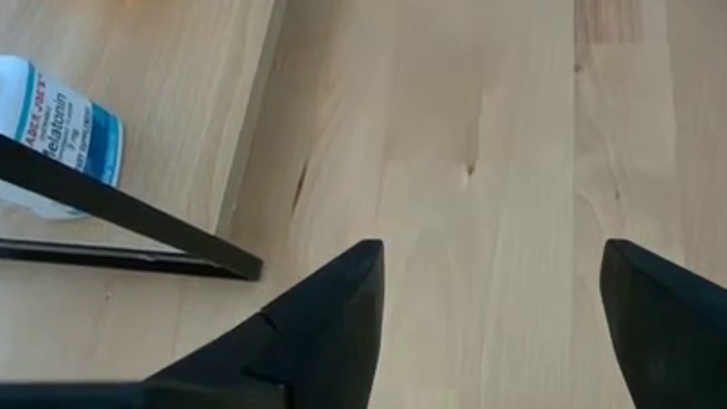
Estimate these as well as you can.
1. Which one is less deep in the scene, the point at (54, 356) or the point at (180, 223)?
The point at (180, 223), it seems.
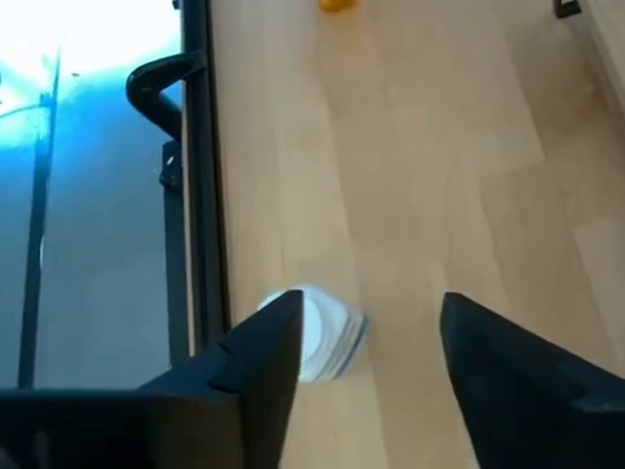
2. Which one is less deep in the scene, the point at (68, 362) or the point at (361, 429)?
The point at (361, 429), it seems.
